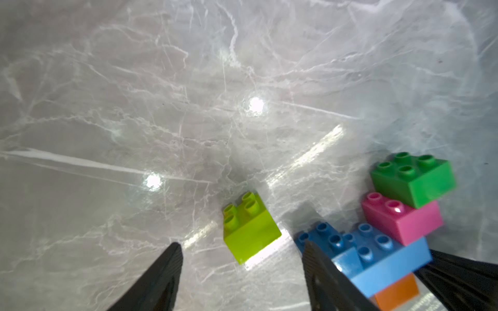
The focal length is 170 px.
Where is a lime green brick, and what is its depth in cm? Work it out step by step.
Pixel: (251, 230)
Opposite edges: (224, 241), (268, 212)
Apparent size = √((268 − 224)² + (241 − 212)²) = 53 px
Real size ≈ 3.2 cm
Distance from the camera = focal length × real size ÷ apparent size = 170 × 3.2 ÷ 53 = 10.3 cm
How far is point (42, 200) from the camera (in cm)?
12.0
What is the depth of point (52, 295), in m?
0.13
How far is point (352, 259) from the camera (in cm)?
11.6
